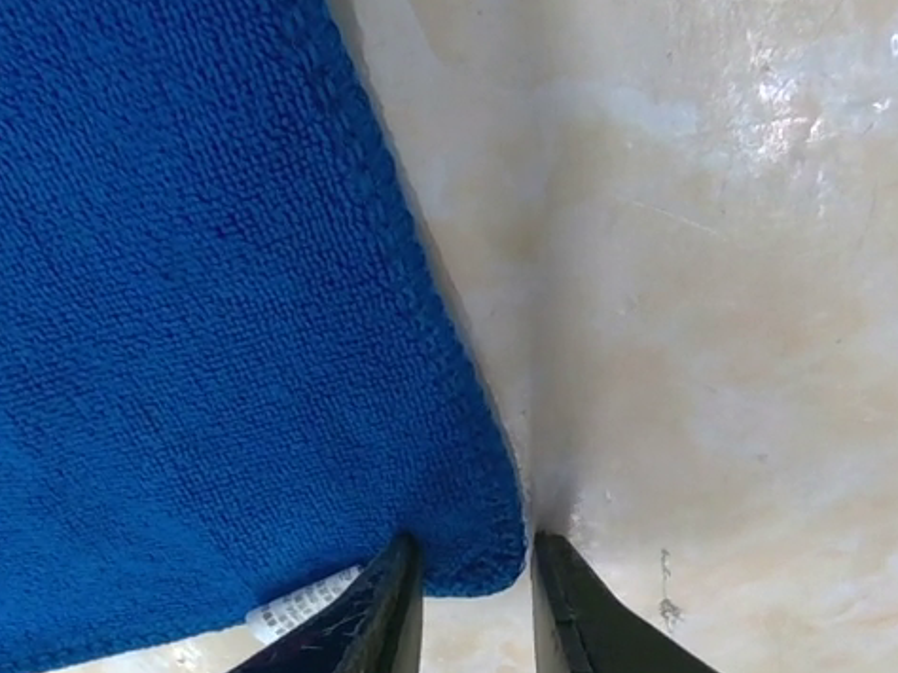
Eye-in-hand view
> How far off are the gripper fingertips from the blue cloth seen at (91,399) in millimetres? Roughly is fine.
69 mm
